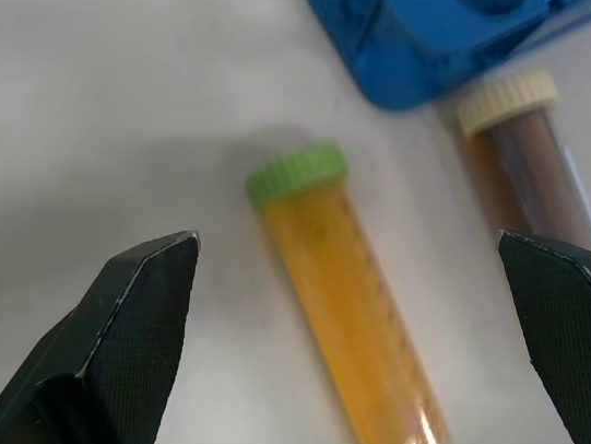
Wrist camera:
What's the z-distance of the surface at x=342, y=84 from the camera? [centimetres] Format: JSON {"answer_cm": 16.7}
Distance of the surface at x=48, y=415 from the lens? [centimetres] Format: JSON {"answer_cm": 5.7}
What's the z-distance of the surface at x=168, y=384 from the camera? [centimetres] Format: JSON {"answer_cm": 8.1}
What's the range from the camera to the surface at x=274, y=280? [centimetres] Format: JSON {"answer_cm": 15.1}
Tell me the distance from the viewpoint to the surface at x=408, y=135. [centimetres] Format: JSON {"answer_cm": 16.7}
